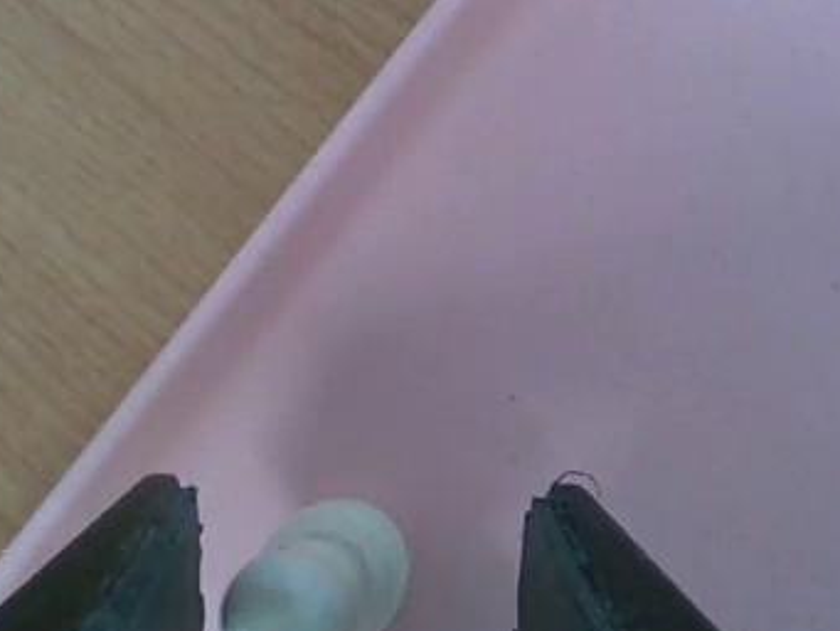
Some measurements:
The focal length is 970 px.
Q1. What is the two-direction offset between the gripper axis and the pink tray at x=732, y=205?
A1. right by 4.0 centimeters / up by 2.4 centimeters

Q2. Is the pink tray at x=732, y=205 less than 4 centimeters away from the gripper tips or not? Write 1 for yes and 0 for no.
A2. 0

